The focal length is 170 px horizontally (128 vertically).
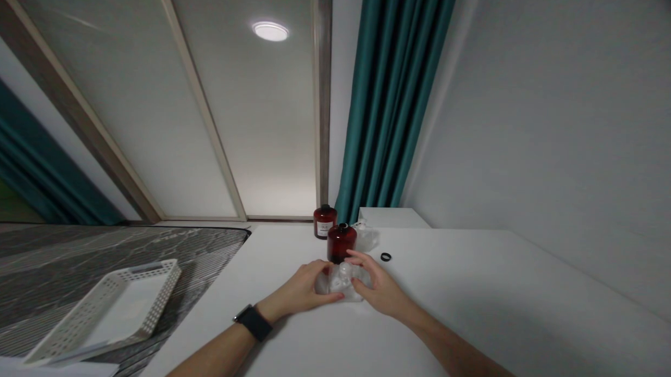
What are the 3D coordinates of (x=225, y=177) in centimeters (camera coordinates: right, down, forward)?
(-96.4, -13.0, 148.2)

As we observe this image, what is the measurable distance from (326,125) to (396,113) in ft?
1.414

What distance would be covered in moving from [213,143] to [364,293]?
5.198ft

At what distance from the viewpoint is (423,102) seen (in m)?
0.946

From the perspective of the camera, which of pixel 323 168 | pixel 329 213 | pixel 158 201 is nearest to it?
pixel 329 213

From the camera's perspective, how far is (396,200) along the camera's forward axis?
1.364 meters

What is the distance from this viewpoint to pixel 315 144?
1.345 m

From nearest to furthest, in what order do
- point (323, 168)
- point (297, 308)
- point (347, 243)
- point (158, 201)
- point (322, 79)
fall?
1. point (297, 308)
2. point (347, 243)
3. point (322, 79)
4. point (323, 168)
5. point (158, 201)

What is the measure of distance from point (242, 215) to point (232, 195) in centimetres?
37.4

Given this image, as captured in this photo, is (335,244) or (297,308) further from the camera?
(335,244)

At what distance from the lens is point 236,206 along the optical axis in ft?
5.733

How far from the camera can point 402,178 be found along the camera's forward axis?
48.82 inches

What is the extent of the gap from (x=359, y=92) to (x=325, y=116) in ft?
0.869

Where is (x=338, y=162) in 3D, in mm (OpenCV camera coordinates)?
(18, -251, 1236)

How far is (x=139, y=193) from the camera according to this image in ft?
5.488

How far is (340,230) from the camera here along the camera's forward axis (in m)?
0.407

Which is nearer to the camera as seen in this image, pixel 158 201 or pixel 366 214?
pixel 366 214

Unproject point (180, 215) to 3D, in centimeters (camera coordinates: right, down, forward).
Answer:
(-178.9, 42.0, 193.6)

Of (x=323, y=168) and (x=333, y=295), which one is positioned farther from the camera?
(x=323, y=168)

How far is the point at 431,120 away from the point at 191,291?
1665 mm

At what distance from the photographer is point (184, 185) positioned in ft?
5.290

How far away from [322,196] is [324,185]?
14.0 centimetres

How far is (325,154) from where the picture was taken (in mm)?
1257
